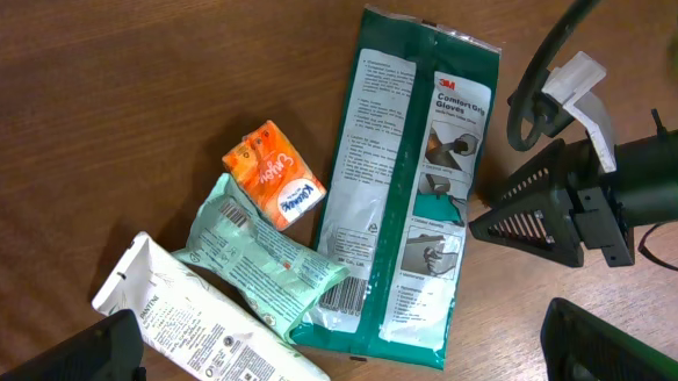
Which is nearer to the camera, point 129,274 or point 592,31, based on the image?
point 129,274

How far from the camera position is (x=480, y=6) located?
369 mm

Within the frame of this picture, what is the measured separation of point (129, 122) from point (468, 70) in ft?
0.98

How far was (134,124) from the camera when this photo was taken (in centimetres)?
30.5

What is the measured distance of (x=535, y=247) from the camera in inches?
10.92

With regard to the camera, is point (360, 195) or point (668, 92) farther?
point (668, 92)

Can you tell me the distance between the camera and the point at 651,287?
38.7 centimetres

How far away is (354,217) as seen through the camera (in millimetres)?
323

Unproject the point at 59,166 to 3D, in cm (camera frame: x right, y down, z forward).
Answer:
(-22.2, -1.9, 29.3)

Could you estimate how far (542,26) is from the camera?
0.38 meters

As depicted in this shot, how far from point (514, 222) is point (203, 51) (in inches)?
11.31

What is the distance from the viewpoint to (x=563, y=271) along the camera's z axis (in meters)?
0.37

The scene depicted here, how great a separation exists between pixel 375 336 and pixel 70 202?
27.2 cm

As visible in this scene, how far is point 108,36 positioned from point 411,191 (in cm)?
28.3

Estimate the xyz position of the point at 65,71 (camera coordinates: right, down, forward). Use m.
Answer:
(-0.220, -0.096, 0.298)

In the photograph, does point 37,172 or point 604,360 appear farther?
point 37,172

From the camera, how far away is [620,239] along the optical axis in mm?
235

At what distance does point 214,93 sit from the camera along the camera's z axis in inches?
12.53

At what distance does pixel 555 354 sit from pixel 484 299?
0.945ft

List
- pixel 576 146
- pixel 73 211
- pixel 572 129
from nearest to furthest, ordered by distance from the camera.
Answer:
pixel 576 146
pixel 73 211
pixel 572 129

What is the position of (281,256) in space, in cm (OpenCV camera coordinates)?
(-4.4, 5.0, 28.5)

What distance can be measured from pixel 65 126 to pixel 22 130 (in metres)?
0.03

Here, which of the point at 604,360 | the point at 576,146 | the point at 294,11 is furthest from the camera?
the point at 294,11
